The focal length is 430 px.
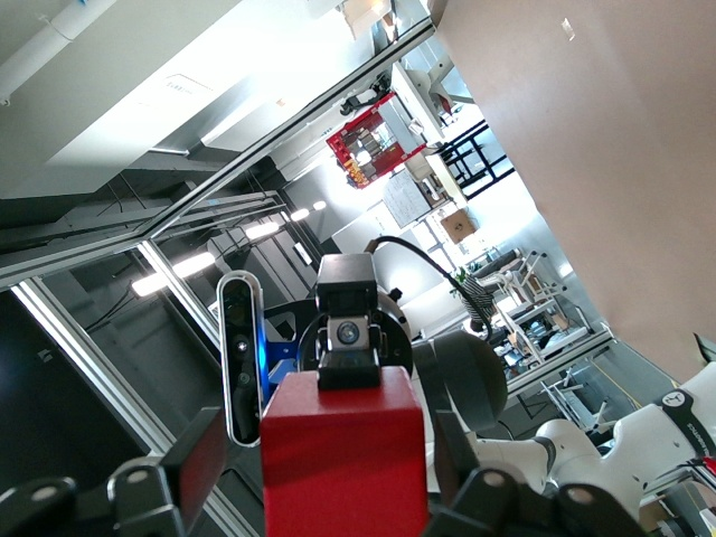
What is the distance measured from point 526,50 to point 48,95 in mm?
2791

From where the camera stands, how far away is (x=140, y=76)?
2495 millimetres

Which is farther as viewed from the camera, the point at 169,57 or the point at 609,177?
the point at 169,57

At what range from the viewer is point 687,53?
1.554 feet

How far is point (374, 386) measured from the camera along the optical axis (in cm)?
15.7

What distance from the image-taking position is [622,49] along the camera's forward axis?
1.858 feet

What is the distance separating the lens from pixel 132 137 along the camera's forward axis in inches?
120.84

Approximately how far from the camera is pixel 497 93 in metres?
1.112

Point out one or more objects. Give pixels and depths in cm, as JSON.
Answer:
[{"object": "block", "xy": [342, 446], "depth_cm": 13.7}]

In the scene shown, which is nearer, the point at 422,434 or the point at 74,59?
the point at 422,434

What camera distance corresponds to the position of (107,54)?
2426mm

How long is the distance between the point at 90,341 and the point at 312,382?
103.1cm

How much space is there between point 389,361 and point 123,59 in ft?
9.448

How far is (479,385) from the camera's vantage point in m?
0.378

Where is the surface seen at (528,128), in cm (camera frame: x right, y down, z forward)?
(40.9, -34.7, 105.0)

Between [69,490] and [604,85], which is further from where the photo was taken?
[604,85]

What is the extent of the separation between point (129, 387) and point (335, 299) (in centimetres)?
101.8

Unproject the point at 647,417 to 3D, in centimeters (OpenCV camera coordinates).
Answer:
(55.7, 28.8, 83.5)
